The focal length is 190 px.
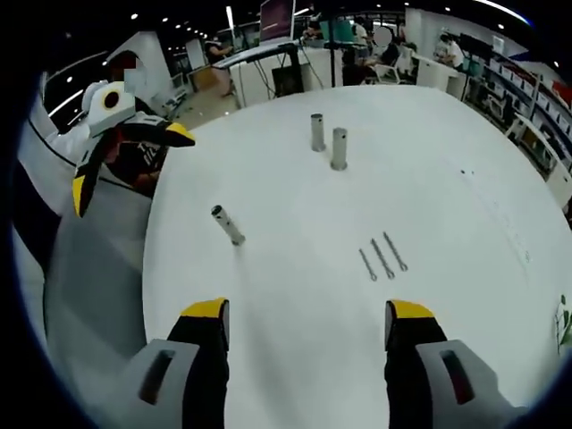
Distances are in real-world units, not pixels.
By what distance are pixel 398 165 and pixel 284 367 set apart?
12.65 inches

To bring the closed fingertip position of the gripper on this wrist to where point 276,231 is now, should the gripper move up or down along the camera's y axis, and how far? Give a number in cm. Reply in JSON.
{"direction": "up", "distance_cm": 4.4}

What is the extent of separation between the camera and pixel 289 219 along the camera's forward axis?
237mm

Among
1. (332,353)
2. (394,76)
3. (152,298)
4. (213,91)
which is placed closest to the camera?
(332,353)

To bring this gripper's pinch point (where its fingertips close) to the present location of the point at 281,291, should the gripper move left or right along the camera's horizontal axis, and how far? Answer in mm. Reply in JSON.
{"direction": "left", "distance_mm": 23}

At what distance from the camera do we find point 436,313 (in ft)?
0.478

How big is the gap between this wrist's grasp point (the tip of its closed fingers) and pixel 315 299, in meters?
0.058

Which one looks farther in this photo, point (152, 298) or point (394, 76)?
point (394, 76)

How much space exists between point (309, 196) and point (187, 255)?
189 mm

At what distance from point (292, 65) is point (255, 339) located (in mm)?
907

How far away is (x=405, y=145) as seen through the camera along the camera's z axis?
30.6cm

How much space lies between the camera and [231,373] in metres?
0.135

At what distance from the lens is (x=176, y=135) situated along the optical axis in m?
0.175

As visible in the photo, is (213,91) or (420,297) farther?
(213,91)

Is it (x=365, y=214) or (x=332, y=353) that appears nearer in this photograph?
(x=332, y=353)

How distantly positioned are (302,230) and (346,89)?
0.540 metres

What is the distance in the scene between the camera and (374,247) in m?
0.202

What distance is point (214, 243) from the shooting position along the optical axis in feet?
0.750

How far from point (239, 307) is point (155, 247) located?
181mm

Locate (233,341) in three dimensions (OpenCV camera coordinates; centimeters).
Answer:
(-6.9, 12.9, 15.7)

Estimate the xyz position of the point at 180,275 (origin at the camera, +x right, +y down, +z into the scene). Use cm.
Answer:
(-15.8, 7.7, 20.4)

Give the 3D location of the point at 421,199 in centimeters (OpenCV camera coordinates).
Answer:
(17.6, -2.6, 23.2)

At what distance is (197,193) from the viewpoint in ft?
0.947

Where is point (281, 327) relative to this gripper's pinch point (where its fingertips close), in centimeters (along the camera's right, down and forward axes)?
(-2.3, 4.7, 3.8)

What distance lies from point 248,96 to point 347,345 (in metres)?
2.116

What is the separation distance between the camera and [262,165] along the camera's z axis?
0.306 metres

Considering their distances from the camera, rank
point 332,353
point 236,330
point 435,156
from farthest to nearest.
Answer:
point 435,156, point 236,330, point 332,353
